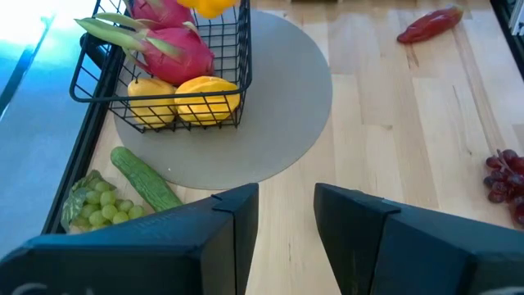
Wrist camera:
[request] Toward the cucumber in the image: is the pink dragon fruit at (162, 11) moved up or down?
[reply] down
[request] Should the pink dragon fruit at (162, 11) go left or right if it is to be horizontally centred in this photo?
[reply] right
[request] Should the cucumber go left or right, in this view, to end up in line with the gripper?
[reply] right
